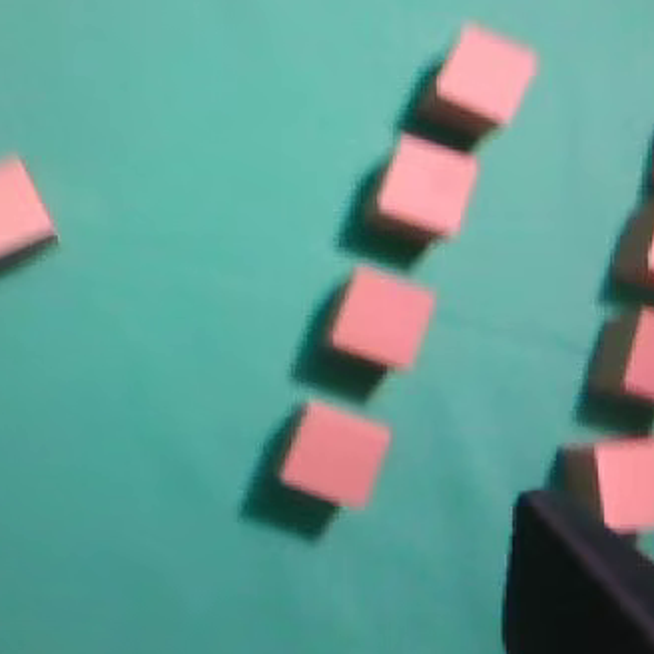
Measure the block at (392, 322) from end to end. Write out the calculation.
Actual span ≈ 3.2 cm
Edge pixels: (339, 303), (424, 334)
Span in pixels = √((424 - 339)² + (334 - 303)²) = 90 px
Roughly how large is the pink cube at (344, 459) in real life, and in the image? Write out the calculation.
Actual span ≈ 3.1 cm
Edge pixels: (294, 440), (378, 472)
Span in pixels = √((378 - 294)² + (472 - 440)²) = 90 px
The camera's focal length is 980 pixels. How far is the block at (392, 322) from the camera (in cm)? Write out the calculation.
Distance = focal length × actual span / span in pixels = 980 × 3.2 / 90 = 34.8 cm
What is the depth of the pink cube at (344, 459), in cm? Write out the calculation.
Distance = focal length × actual span / span in pixels = 980 × 3.1 / 90 = 33.8 cm
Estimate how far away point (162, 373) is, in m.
0.366
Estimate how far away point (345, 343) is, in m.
0.345
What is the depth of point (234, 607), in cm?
35.5
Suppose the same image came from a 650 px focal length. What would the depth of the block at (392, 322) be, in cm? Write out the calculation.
Distance = focal length × actual span / span in pixels = 650 × 3.2 / 90 = 23.1 cm
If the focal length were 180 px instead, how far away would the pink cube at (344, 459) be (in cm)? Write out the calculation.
Distance = focal length × actual span / span in pixels = 180 × 3.1 / 90 = 6.2 cm
